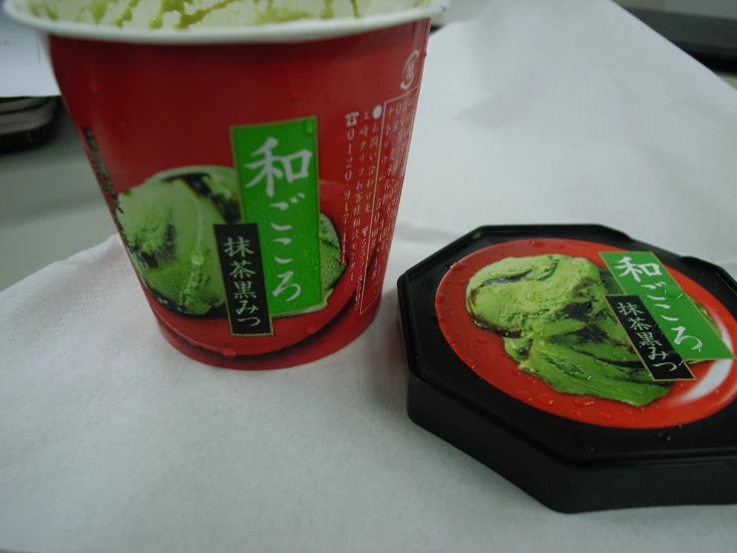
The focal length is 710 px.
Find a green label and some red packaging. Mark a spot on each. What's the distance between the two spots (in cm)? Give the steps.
Green label: at (282, 207), depth ≈ 12.9 cm
Red packaging: at (250, 181), depth ≈ 12.4 cm
Gap in the image plane ≈ 0.6 cm
Depth gap = 12.9 − 12.4 = 0.5 cm
Distance = √(gap in the image plane² + depth gap²) = √(0.6² + 0.5²) = 0.8 cm
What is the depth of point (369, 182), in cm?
13.6
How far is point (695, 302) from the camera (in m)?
0.162
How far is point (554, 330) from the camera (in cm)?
15.1
